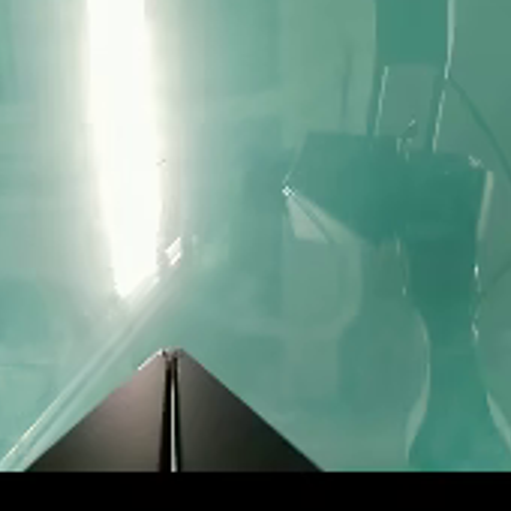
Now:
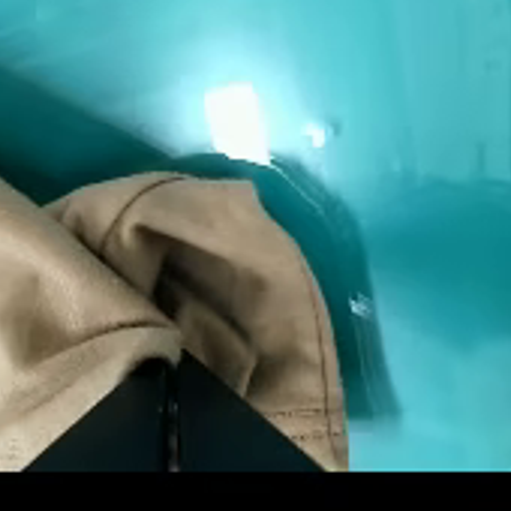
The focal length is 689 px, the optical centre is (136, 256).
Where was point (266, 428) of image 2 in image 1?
on the gripper
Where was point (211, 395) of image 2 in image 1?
on the gripper
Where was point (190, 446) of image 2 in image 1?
on the gripper
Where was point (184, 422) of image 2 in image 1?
on the gripper
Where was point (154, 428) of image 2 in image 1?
on the gripper
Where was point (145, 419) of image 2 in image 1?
on the gripper
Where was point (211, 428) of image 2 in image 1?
on the gripper
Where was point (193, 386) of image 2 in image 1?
on the gripper
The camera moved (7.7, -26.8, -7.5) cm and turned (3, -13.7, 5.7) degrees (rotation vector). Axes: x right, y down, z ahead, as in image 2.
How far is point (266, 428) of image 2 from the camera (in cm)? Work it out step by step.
Same point in image 1: it moves with the camera, so can't triangulate
Depth ≈ 12.0 cm
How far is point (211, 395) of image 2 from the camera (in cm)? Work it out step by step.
Same point in image 1: it moves with the camera, so can't triangulate
Depth ≈ 13.6 cm
